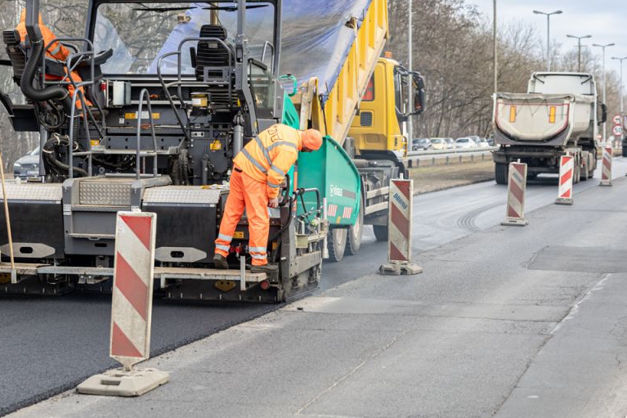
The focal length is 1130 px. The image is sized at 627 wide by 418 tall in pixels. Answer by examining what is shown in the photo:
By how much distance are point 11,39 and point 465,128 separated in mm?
63189

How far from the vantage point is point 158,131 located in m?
10.7

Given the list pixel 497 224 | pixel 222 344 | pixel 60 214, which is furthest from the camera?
pixel 497 224

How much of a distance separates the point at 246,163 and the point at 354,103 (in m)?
5.19

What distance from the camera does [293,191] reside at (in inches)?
420

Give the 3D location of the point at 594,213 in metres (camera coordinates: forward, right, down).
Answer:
(21.61, 5.32, 0.08)

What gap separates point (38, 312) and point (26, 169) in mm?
19277

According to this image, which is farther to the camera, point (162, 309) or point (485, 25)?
point (485, 25)

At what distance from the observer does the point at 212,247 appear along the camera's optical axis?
9924 millimetres

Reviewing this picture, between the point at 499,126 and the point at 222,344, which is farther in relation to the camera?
the point at 499,126

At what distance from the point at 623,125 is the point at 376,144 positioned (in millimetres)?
47333

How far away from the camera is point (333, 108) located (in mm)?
13379

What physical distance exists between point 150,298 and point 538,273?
6.85 meters

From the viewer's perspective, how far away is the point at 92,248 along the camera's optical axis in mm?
9977

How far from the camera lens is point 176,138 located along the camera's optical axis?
10699 mm

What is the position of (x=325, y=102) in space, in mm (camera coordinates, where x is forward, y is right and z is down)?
(12968, 140, -1221)

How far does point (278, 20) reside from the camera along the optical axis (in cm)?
1108

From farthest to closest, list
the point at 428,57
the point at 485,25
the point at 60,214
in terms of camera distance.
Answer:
the point at 485,25, the point at 428,57, the point at 60,214

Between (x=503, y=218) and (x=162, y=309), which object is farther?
(x=503, y=218)

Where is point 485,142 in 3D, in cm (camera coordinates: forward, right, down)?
(7394, 1121, -431)

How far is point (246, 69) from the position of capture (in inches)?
399

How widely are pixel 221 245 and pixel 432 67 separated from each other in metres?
51.2

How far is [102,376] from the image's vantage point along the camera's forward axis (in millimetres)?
6936
